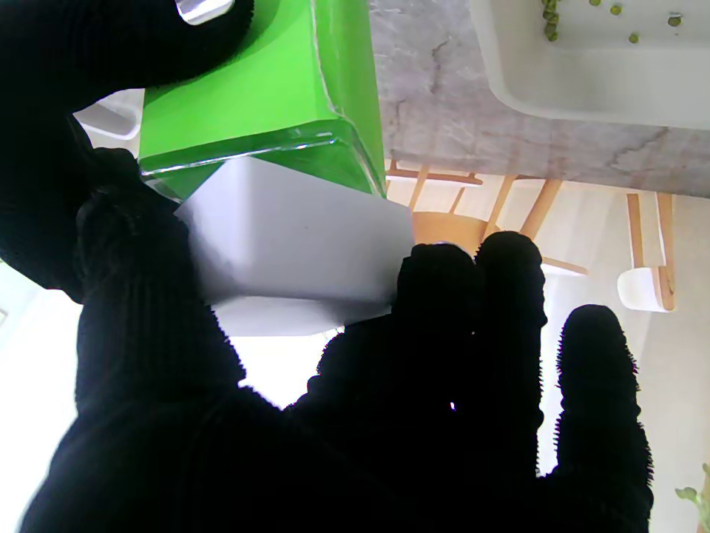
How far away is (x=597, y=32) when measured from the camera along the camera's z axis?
23.7 cm

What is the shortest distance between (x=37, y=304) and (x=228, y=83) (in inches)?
36.27

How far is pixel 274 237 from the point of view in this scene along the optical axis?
0.087 m

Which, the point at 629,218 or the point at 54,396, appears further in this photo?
the point at 54,396

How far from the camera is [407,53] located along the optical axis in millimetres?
332

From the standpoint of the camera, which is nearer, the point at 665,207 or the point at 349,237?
the point at 349,237

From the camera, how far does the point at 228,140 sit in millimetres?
98

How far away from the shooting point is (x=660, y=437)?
339mm

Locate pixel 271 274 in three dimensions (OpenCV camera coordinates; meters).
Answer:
(-0.017, 0.002, 0.085)

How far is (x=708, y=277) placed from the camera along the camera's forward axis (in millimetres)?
377

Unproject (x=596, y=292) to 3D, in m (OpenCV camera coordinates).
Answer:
(0.259, 0.028, 0.414)

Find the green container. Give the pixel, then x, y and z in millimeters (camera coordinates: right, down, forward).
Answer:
(268, 81), at (-20, -44, 97)

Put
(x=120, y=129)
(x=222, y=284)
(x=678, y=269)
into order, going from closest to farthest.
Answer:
(x=222, y=284) < (x=678, y=269) < (x=120, y=129)

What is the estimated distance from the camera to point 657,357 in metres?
0.365

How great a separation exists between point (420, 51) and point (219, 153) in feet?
0.916

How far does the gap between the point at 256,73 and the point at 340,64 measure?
0.020 metres

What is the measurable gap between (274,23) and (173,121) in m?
0.035

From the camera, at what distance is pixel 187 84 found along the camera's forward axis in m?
0.105

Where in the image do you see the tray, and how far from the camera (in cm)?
(660, 89), 23.4 cm
